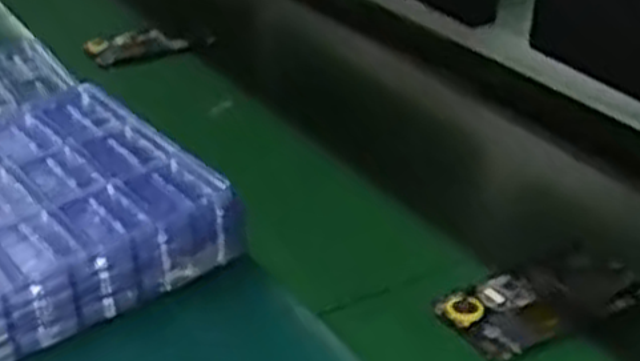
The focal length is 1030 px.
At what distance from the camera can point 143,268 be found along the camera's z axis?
2.019 ft

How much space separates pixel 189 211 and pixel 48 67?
0.387 metres

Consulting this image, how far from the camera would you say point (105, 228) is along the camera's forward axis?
0.623m

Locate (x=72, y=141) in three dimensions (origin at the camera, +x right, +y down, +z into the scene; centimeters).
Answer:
(-17.4, -2.7, 70.9)

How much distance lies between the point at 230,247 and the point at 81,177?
0.107 meters

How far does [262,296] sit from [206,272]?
0.044 meters

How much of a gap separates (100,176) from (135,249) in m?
0.068

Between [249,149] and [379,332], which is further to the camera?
[249,149]

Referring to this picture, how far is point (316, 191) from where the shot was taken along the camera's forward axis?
95.3 cm

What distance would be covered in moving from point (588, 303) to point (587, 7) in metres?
0.280

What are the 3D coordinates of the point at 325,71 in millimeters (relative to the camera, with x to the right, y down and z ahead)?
(5, -124, 1176)

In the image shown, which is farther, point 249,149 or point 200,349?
point 249,149

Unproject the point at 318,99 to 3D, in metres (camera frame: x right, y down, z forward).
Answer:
(-0.002, -0.096, 1.216)

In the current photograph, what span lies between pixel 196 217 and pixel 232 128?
0.276 m

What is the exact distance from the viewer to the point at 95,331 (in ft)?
1.974

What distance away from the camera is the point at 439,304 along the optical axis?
0.629 metres

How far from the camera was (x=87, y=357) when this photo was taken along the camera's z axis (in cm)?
58.5

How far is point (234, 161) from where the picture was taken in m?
0.918

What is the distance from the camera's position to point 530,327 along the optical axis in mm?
614

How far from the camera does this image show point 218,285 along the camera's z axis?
63.0cm

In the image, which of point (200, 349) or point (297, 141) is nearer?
point (200, 349)
